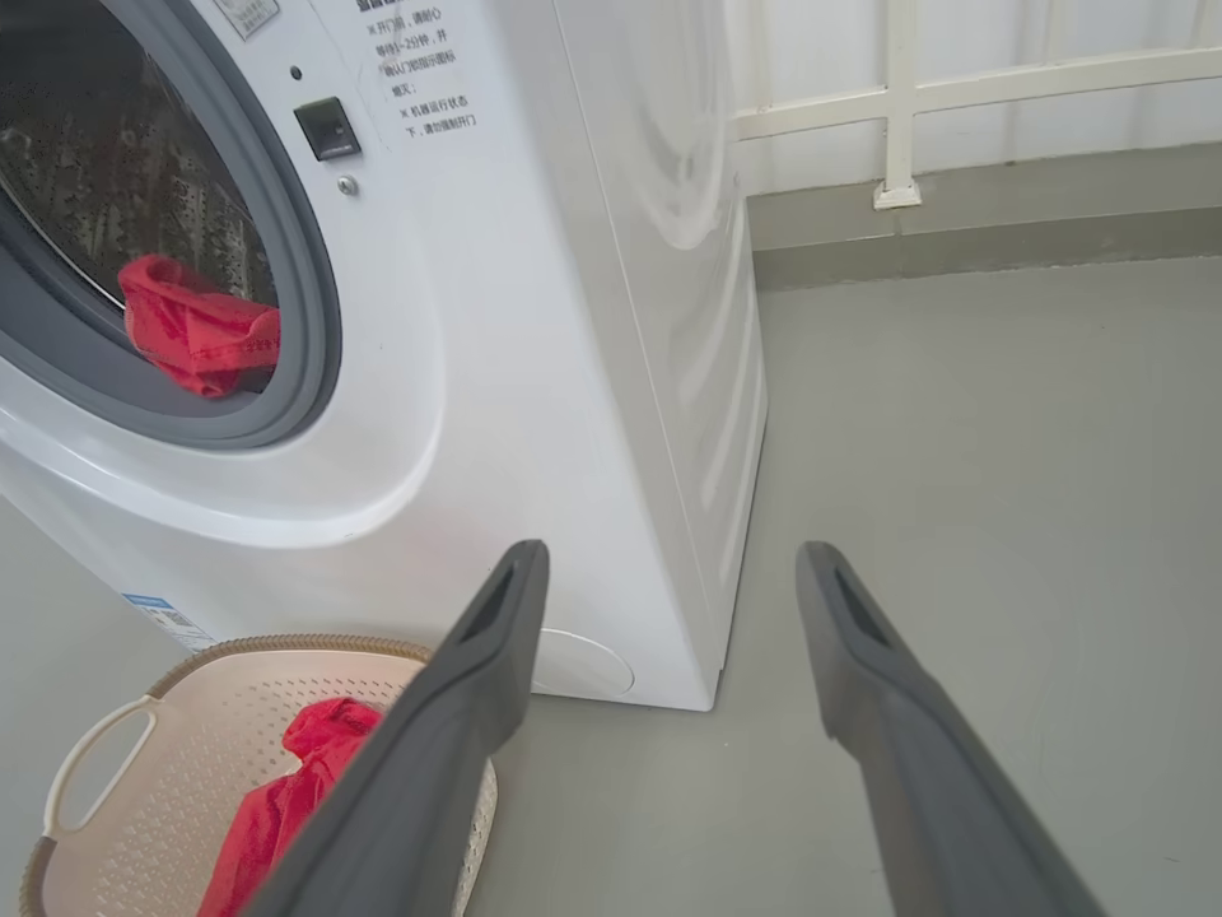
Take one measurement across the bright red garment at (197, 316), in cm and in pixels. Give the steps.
Physical span ≈ 7.1 cm
Edges: (170, 374), (213, 285)
Span in pixels = √((213 - 170)² + (374 - 285)²) = 99 px
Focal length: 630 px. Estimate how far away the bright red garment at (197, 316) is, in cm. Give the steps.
Distance from the camera = focal length × physical span / span in pixels = 630 × 7.1 / 99 = 45.2 cm
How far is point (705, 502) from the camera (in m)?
0.45
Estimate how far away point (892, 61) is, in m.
0.83
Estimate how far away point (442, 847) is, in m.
0.06
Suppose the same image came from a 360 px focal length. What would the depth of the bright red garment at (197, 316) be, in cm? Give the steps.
Distance from the camera = focal length × physical span / span in pixels = 360 × 7.1 / 99 = 25.8 cm
